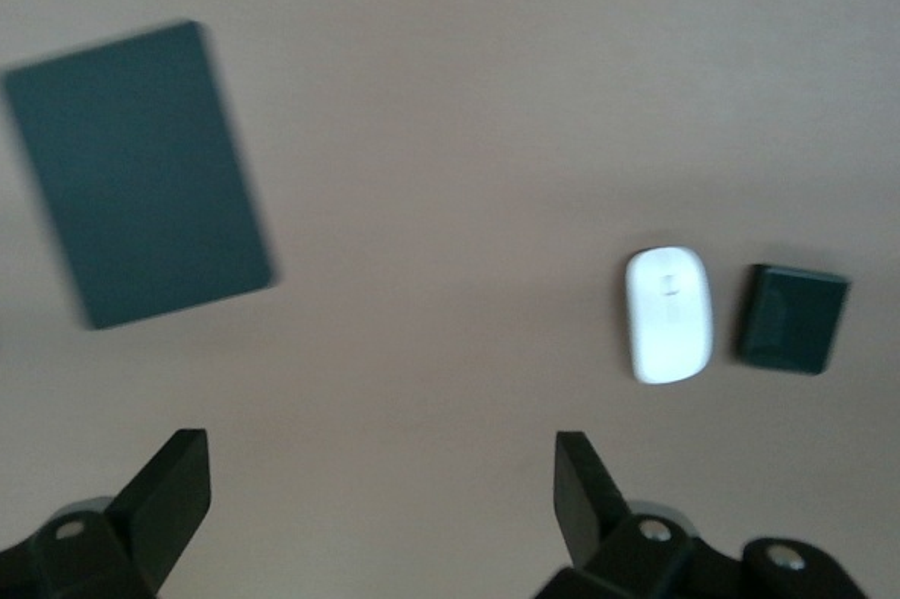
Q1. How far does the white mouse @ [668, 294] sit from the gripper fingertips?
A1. That's about 14 inches.

